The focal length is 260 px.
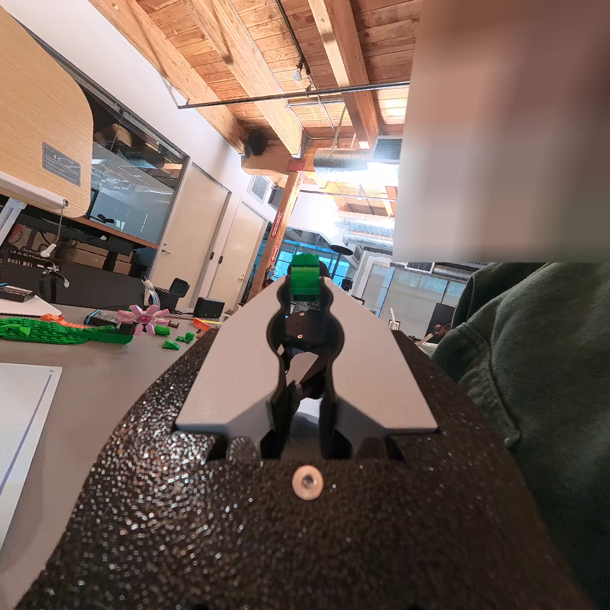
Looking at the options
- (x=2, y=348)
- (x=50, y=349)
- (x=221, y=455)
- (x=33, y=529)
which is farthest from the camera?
(x=50, y=349)

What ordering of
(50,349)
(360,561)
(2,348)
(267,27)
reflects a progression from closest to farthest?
(360,561) → (2,348) → (50,349) → (267,27)

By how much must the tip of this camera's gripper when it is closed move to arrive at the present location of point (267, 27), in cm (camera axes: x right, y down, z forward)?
(-39.1, -289.6, 253.0)

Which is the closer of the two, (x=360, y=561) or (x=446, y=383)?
(x=360, y=561)

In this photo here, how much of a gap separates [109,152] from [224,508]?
454.8 centimetres

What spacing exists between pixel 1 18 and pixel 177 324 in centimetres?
48.9

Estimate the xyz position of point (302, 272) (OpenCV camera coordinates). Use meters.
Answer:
(-0.001, -0.017, 0.137)

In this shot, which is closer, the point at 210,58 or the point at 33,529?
the point at 33,529

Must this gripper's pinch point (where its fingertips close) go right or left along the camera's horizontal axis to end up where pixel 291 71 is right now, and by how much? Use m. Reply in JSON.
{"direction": "left", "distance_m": 0.164}

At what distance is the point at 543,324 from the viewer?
0.446 feet

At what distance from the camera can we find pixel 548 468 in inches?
3.94

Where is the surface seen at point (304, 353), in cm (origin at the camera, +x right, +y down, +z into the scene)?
(0.0, 5.4, 28.6)

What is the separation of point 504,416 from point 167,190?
190.51 inches

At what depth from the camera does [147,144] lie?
3.594m

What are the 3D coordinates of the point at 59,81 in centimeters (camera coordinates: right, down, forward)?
(-40.1, -36.5, 41.7)

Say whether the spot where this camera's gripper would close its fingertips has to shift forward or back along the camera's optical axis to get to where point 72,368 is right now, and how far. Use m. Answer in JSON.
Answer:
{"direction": "forward", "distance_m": 0.105}

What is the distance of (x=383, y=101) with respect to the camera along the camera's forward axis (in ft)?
10.210

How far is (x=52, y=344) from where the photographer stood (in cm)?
29.2

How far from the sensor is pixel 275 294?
11.5 cm

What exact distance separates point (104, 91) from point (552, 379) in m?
4.529

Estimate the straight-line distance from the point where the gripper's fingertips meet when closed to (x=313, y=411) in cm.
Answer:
26.0

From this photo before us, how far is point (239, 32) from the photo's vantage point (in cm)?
273.1

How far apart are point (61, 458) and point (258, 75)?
4.112m

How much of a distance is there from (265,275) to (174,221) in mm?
1712

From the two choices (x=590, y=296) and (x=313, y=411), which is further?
(x=313, y=411)

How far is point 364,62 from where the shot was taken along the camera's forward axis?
8.944ft

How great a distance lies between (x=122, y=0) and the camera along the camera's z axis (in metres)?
2.819
